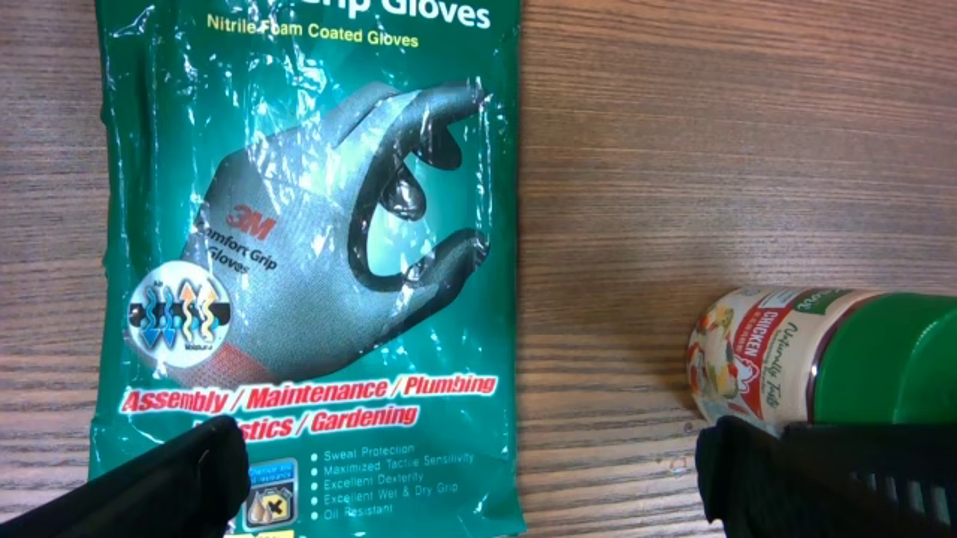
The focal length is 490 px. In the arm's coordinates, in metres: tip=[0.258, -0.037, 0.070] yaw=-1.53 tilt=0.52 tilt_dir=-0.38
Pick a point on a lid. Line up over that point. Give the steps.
Lid: pixel (885, 381)
Going straight down, the gripper lands at: (430, 372)
Gap right in the picture ~ 0.115 m
Gap up in the picture ~ 0.004 m
Picture right, in the arm's axes = (cos(yaw), sin(yaw)) = (cos(-1.53), sin(-1.53)) = (0.041, -0.999)
Picture up, in the arm's axes = (-sin(yaw), cos(yaw)) = (0.999, 0.041)
Move = gap right * picture right + gap up * picture up = 0.115 * (0.041, -0.999) + 0.004 * (0.999, 0.041) = (0.009, -0.115) m
New position = tip + move = (0.258, -0.037) + (0.009, -0.115) = (0.267, -0.152) m
Length of the move = sqrt(0.009**2 + (-0.115)**2) = 0.115 m
Lined up already (within 0.02 m)? 0.115 >= 0.02, so no
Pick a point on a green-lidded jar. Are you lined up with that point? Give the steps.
Green-lidded jar: pixel (829, 356)
Going straight down, the gripper lands at: (430, 372)
Gap right in the picture ~ 0.114 m
Gap up in the picture ~ 0.009 m
Picture right, in the arm's axes = (cos(yaw), sin(yaw)) = (cos(-1.53), sin(-1.53)) = (0.041, -0.999)
Picture up, in the arm's axes = (-sin(yaw), cos(yaw)) = (0.999, 0.041)
Move = gap right * picture right + gap up * picture up = 0.114 * (0.041, -0.999) + 0.009 * (0.999, 0.041) = (0.014, -0.114) m
New position = tip + move = (0.258, -0.037) + (0.014, -0.114) = (0.272, -0.151) m
Length of the move = sqrt(0.014**2 + (-0.114)**2) = 0.115 m
Lined up (within 0.02 m)? 0.115 >= 0.02, so no
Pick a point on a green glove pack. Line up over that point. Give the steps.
Green glove pack: pixel (310, 117)
Going straight down, the gripper lands at: (430, 372)
Gap right in the picture ~ -0.039 m
Gap up in the picture ~ 0.083 m
Picture right, in the arm's axes = (cos(yaw), sin(yaw)) = (cos(-1.53), sin(-1.53)) = (0.041, -0.999)
Picture up, in the arm's axes = (-sin(yaw), cos(yaw)) = (0.999, 0.041)
Move = gap right * picture right + gap up * picture up = -0.039 * (0.041, -0.999) + 0.083 * (0.999, 0.041) = (0.081, 0.042) m
New position = tip + move = (0.258, -0.037) + (0.081, 0.042) = (0.339, 0.005) m
Length of the move = sqrt(0.081**2 + 0.042**2) = 0.091 m
Lined up already (within 0.02 m)? 0.091 >= 0.02, so no
